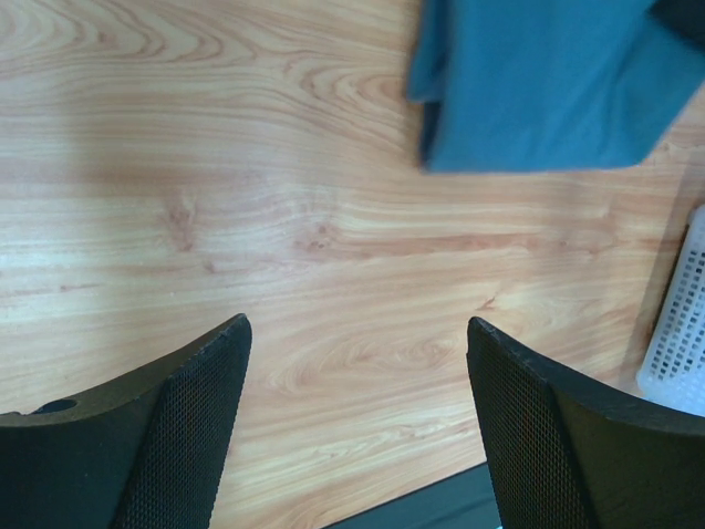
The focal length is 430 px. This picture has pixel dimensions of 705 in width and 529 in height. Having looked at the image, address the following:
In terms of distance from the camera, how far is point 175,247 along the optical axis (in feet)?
0.83

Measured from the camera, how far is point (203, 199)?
0.25 m

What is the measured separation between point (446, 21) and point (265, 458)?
1.117 ft

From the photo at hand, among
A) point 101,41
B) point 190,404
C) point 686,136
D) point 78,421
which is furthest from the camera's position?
point 686,136

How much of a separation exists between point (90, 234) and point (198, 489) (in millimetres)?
180

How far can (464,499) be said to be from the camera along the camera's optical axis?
0.49 m

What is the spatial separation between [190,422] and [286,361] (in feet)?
0.73

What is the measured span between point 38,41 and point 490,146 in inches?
10.64

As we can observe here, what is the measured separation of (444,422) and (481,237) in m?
0.19

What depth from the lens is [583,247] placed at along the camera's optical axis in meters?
0.46

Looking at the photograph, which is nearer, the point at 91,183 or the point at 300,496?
the point at 91,183

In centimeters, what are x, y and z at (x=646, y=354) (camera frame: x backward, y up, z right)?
(-61.3, -13.1, 42.8)

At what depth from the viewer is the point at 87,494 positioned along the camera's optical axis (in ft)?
0.20

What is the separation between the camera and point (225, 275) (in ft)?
0.90

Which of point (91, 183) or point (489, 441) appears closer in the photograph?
point (489, 441)

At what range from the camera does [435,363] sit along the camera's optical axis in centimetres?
39.9

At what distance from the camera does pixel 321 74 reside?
0.868ft

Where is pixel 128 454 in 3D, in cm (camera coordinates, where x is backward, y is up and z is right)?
(-7.1, -3.1, -3.7)

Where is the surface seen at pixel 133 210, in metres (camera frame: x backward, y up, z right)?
(-0.237, 0.029, -0.120)

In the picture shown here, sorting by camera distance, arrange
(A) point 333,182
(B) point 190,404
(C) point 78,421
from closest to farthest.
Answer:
1. (C) point 78,421
2. (B) point 190,404
3. (A) point 333,182

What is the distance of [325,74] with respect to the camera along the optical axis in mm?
266

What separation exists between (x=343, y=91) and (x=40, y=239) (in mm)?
190

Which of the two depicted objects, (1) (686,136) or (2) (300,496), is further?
(1) (686,136)
